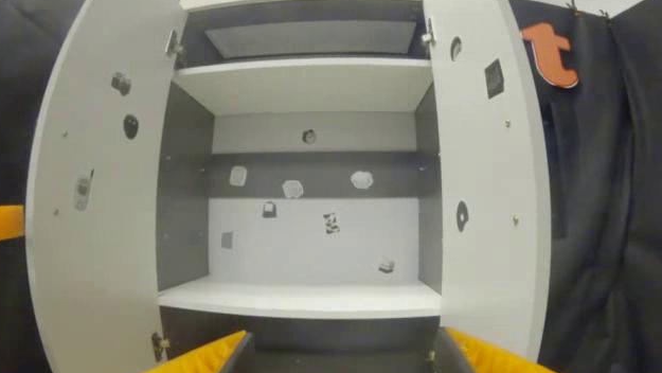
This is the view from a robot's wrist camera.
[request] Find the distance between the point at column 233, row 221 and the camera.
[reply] Approximately 0.710 metres.
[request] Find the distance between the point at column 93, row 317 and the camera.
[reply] Approximately 0.285 metres.
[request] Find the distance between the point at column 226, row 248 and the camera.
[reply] Approximately 0.703 metres.
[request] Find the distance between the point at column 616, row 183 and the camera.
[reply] Approximately 0.724 metres.
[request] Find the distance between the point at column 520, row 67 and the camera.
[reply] Approximately 0.236 metres.
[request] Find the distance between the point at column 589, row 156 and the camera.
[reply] Approximately 0.749 metres.
